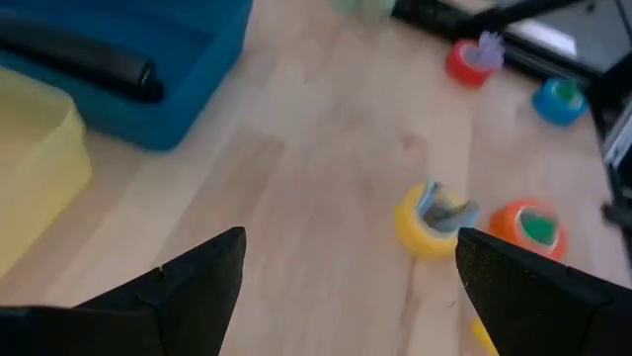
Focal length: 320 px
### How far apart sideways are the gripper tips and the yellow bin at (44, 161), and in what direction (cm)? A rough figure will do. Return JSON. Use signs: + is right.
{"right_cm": -17}

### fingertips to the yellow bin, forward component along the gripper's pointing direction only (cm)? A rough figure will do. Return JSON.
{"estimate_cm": 9}

